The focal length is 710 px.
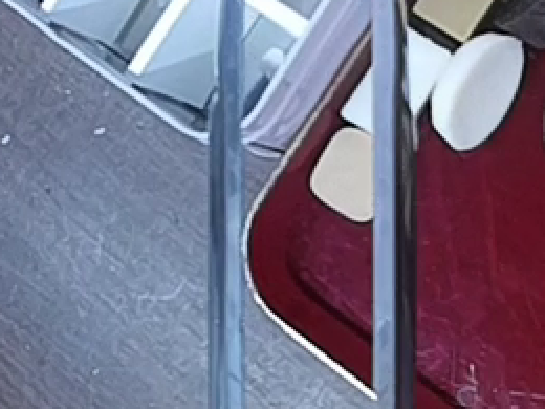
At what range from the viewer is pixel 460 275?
9.08 inches

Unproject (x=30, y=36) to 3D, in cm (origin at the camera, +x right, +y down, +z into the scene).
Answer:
(-10.6, -7.4, 29.5)

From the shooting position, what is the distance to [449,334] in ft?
0.76

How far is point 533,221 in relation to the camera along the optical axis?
0.22 metres

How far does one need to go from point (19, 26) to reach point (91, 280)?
11.8 centimetres

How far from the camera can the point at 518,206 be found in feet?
0.73

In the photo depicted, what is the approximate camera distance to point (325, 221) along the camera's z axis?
0.25 m

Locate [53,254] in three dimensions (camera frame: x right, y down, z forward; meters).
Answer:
(-0.092, 0.021, 0.289)

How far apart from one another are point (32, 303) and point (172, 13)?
147mm

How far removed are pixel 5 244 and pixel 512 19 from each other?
0.738ft

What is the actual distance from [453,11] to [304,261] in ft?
0.32

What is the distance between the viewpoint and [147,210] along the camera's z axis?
27.4 cm

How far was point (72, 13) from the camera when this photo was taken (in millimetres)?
237

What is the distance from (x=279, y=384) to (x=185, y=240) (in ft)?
0.21

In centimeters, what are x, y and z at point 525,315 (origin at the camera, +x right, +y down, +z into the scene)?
(8.3, 3.6, 22.3)

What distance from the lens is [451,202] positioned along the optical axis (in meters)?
0.23

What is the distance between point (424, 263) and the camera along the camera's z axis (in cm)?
23.5
